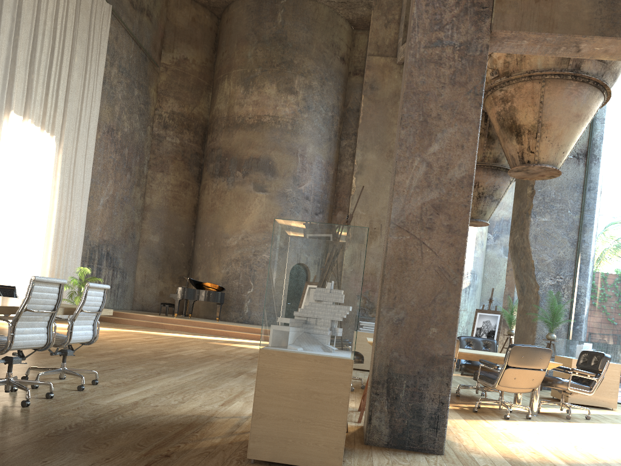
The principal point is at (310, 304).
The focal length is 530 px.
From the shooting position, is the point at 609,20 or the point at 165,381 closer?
the point at 609,20

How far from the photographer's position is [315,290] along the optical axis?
31.9 metres

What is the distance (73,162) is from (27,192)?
77.4 inches

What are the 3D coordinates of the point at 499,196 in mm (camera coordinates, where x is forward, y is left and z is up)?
(13018, -4614, 2642)

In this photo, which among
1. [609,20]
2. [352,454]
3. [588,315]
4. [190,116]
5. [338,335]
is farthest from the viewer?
[338,335]

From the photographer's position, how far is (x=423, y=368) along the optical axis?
4142 millimetres

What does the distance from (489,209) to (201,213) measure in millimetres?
10440

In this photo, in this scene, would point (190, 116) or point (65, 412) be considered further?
point (190, 116)

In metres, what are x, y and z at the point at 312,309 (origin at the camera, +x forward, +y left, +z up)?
(32.37, -0.09, -0.28)

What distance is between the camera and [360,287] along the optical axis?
192 ft

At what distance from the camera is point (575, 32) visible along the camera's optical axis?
161 inches

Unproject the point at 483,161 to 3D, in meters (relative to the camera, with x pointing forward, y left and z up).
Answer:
(12.53, -4.07, 3.37)

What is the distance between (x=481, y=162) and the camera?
41.2ft

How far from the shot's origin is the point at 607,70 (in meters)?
7.95

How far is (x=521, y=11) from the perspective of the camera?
4135mm

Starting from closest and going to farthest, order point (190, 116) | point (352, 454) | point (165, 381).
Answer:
1. point (352, 454)
2. point (165, 381)
3. point (190, 116)

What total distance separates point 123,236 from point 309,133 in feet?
23.5

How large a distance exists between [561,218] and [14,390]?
9657mm

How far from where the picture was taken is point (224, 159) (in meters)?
18.4

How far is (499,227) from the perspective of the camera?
1913 cm

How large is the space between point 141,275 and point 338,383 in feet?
54.3

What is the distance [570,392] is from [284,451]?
16.3 ft

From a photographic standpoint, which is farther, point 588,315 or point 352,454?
point 588,315
